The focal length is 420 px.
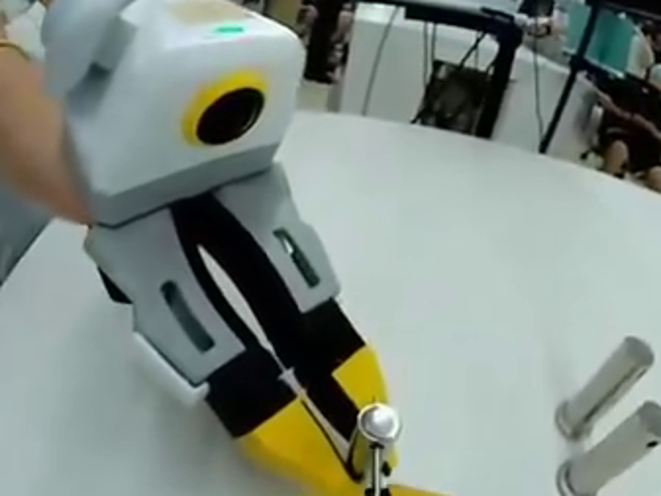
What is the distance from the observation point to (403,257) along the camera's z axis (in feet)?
0.931

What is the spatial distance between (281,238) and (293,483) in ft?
0.332

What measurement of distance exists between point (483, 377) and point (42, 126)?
0.248 meters

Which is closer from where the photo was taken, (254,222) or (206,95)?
(206,95)

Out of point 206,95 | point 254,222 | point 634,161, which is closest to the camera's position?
point 206,95

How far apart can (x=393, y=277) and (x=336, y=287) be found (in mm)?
115

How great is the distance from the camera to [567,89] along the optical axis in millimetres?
1474

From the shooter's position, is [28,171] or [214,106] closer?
[214,106]

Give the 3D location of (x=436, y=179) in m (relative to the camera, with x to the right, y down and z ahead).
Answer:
(0.102, -0.069, 0.393)

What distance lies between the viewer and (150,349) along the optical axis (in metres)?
0.117

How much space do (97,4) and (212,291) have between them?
0.100m

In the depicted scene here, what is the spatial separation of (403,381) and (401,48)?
187.5cm

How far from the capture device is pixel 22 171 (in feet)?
0.467

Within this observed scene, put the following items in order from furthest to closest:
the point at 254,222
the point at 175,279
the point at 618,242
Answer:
the point at 618,242, the point at 254,222, the point at 175,279

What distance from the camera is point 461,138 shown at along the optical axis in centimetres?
50.5

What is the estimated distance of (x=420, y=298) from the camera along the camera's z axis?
0.830 feet

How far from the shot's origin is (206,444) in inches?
6.36

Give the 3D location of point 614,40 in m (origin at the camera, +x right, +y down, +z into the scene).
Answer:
(1.122, -0.903, 1.243)

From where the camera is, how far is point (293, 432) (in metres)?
0.121

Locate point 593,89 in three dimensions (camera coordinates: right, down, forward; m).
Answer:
(1.342, -0.886, 1.745)

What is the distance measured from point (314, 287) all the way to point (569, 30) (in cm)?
190.9

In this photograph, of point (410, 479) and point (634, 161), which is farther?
point (634, 161)

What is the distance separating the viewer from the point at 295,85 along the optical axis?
0.126 metres
